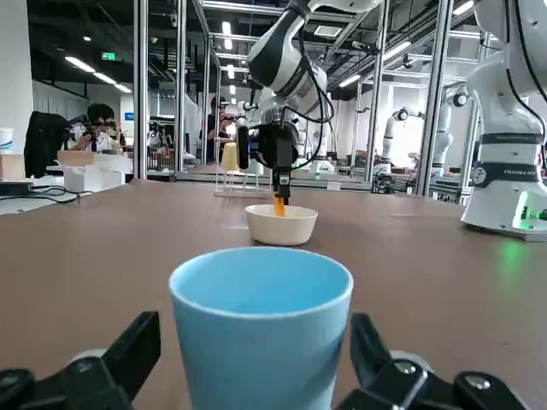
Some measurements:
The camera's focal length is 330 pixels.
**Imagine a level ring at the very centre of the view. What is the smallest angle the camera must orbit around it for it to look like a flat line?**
9 degrees

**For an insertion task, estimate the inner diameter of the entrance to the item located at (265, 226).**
0.097 metres

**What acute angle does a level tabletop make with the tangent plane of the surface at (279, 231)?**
81 degrees

